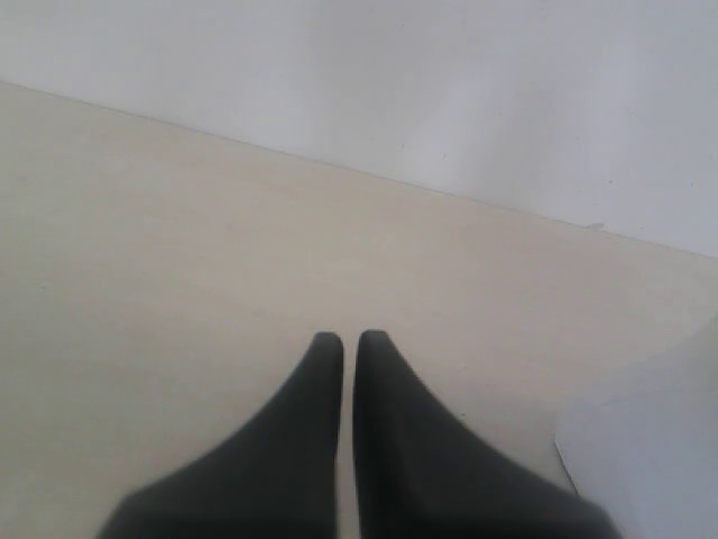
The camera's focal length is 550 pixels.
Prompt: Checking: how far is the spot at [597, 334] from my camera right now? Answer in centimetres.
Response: I'd say 53.7 centimetres.

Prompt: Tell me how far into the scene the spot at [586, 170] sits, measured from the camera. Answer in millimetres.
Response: Somewhere near 707 millimetres.

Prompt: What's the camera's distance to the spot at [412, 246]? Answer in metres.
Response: That's 0.588 metres.

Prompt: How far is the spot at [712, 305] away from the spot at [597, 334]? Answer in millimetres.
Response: Around 214 millimetres, point to point.

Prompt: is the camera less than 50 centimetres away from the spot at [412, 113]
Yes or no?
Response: no

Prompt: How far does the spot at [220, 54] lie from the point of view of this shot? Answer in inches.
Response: 25.2 inches, roughly.

